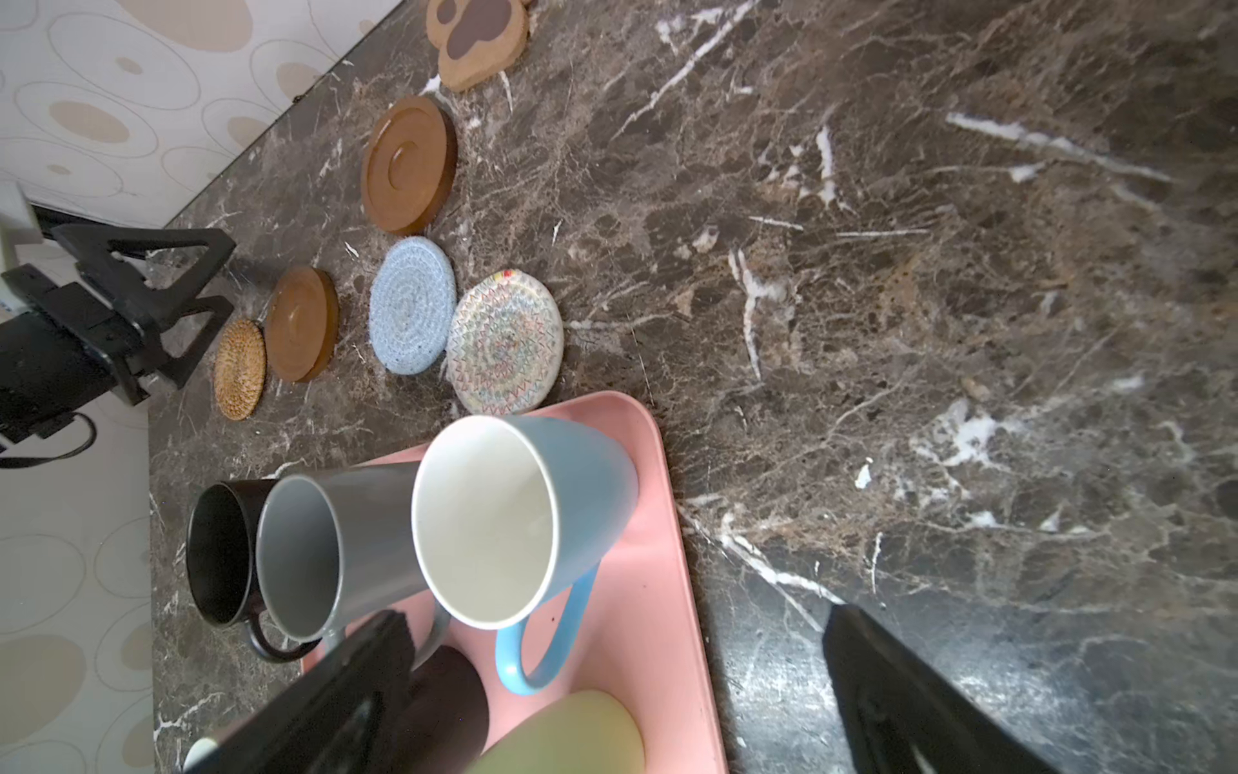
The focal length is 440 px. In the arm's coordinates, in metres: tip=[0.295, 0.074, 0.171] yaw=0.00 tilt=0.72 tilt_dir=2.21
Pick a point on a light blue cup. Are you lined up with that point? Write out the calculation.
Light blue cup: at (494, 517)
Where the gripper would land if it went straight down: (752, 508)
Gap right in the image ≈ -0.118 m
Gap up in the image ≈ -0.002 m
Image right, in the arm's axes = (cos(yaw), sin(yaw)) = (cos(0.00), sin(0.00)) = (1.000, 0.000)
Image up, in the arm's axes = (-sin(yaw), cos(yaw)) = (0.000, 1.000)
Move = gap right × image right + gap up × image up = -0.118 × (1.000, 0.000) + (-0.002) × (0.000, 1.000) = (-0.118, -0.002) m
Goal = tip + move = (0.295, 0.074) + (-0.118, -0.002) = (0.177, 0.072) m
Distance to move = √((-0.118)² + (-0.002)²) = 0.118 m
Lined up (within 0.02 m)? 0.118 ≥ 0.02, so no
